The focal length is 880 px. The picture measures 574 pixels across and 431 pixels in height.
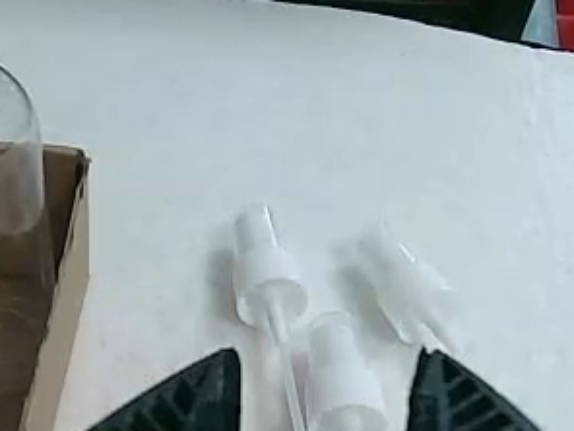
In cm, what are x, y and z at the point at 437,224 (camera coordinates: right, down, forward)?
(6.3, 0.4, 37.2)

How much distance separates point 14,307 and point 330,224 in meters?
0.148

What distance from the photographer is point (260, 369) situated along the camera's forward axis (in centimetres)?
29.8

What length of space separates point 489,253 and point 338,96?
0.123m

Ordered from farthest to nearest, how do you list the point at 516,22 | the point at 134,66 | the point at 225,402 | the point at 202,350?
the point at 516,22 > the point at 134,66 > the point at 202,350 > the point at 225,402

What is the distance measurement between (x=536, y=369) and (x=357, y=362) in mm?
70

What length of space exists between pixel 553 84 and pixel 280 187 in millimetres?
186

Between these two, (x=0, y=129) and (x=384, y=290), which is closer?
(x=0, y=129)

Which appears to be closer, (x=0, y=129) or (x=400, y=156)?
(x=0, y=129)

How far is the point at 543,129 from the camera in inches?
17.38

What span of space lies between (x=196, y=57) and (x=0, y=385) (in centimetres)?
22.5

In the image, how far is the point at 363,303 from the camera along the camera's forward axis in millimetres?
330

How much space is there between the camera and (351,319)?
1.056 feet

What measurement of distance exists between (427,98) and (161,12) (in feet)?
0.498

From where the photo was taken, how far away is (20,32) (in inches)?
17.50

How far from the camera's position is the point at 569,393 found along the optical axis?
308 mm

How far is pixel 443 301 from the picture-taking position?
32.7cm

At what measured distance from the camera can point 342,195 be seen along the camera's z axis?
0.379 metres

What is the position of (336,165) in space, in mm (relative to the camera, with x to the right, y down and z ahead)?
(22, -22, 395)

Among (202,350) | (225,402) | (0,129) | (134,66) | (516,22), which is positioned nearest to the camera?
(225,402)

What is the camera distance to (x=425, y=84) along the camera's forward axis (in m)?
0.460

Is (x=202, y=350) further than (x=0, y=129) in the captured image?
Yes

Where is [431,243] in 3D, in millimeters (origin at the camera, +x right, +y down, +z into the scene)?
(59, 12, 361)
